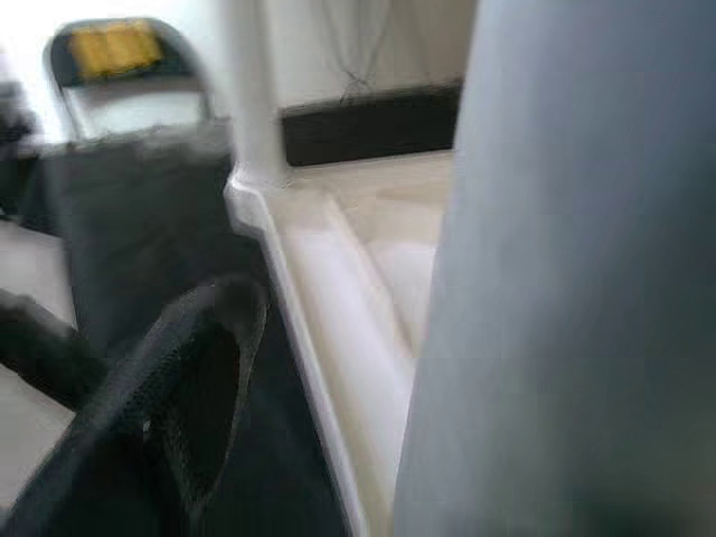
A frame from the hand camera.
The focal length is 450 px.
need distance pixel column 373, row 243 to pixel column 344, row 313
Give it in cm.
7.6 cm
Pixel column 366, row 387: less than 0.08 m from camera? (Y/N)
N
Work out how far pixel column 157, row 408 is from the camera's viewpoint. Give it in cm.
6.2 cm
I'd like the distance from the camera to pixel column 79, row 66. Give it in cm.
88.6 cm
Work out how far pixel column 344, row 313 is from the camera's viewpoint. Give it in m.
0.239 m
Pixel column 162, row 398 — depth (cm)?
6.2 cm
